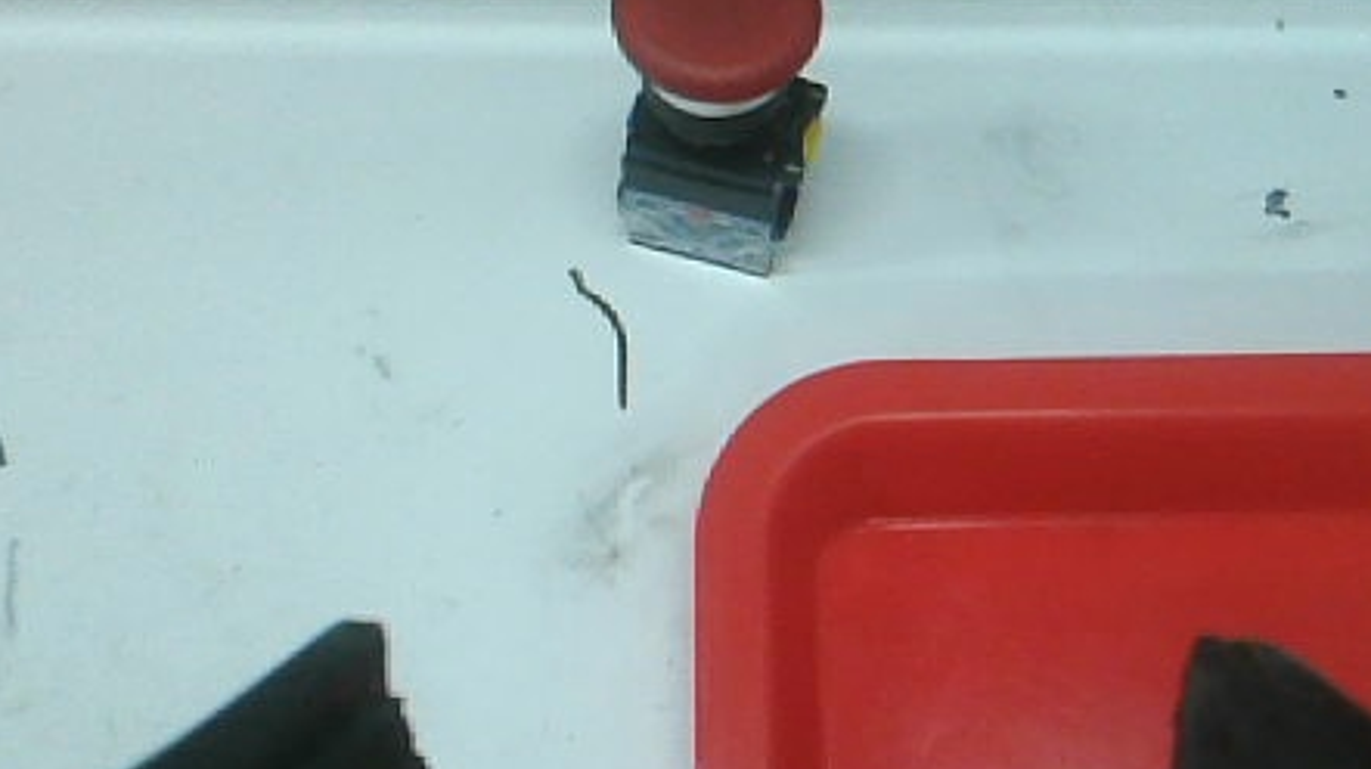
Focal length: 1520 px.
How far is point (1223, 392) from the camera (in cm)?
29.4
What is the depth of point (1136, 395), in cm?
29.3
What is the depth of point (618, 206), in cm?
32.3
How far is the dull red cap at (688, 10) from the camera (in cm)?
27.4
